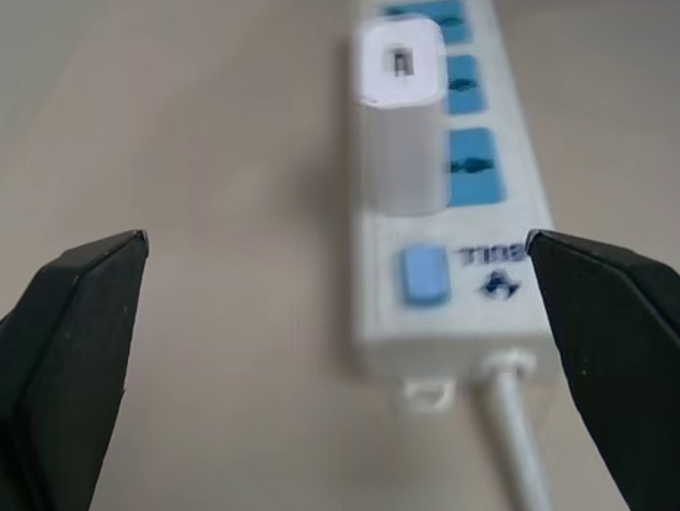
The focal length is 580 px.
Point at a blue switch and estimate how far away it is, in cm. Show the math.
Position in the image: (423, 262)
Endpoints: (400, 278), (447, 272)
Apparent span = √((447 − 400)² + (278 − 272)²) = 47 px
True span ≈ 1.2 cm
Depth = focal length × true span / apparent span = 580 × 1.2 / 47 = 14.8 cm
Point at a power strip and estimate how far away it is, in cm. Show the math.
Position in the image: (446, 292)
Endpoints: (356, 200), (542, 189)
Apparent span = √((542 − 356)² + (200 − 189)²) = 186 px
True span ≈ 5.2 cm
Depth = focal length × true span / apparent span = 580 × 5.2 / 186 = 16.2 cm
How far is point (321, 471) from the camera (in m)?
0.149
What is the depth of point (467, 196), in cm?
16.5
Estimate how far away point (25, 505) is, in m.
0.065
